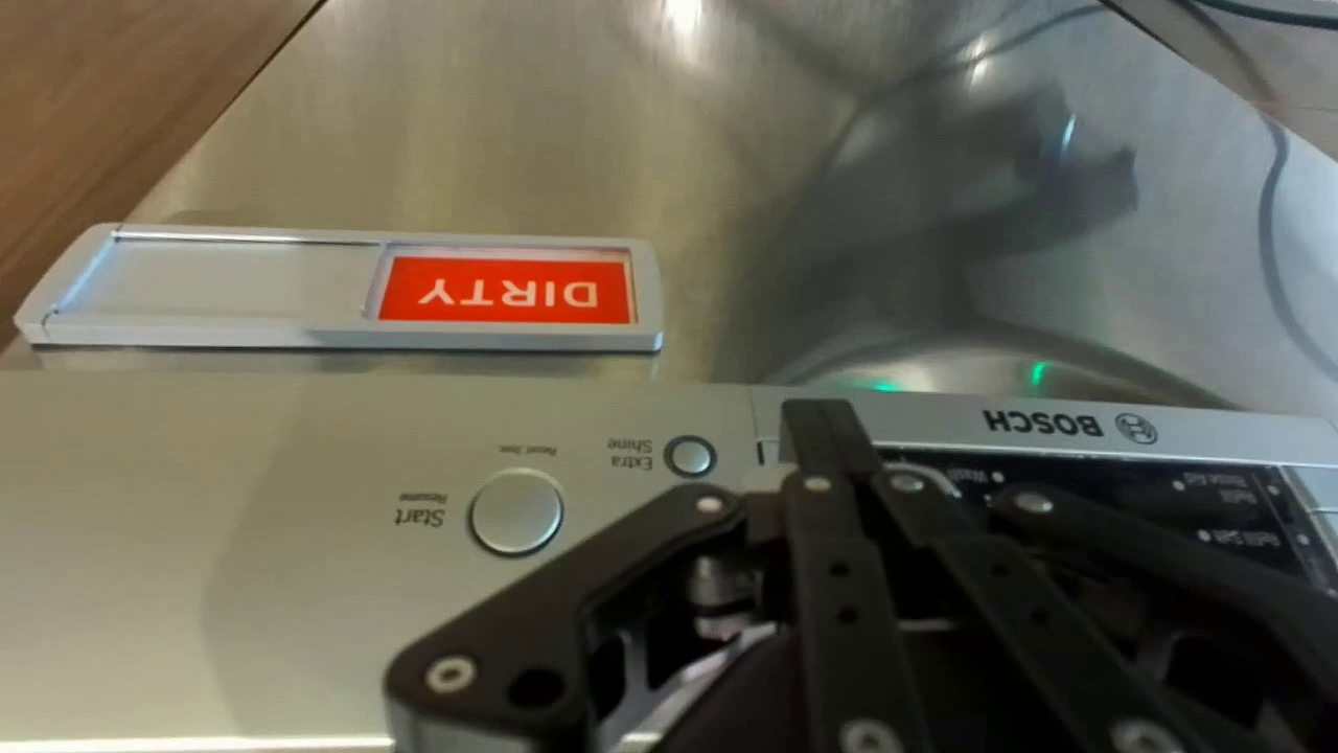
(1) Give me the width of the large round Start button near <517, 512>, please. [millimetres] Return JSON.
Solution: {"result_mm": 22}
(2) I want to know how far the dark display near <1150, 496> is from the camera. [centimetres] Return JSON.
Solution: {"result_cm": 20.5}
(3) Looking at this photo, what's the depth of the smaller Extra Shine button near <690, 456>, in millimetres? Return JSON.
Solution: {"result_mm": 194}
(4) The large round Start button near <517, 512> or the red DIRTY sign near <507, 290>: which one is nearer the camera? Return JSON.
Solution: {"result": "large round Start button"}
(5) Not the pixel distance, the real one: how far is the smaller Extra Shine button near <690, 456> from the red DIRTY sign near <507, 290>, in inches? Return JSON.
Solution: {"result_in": 3.5}
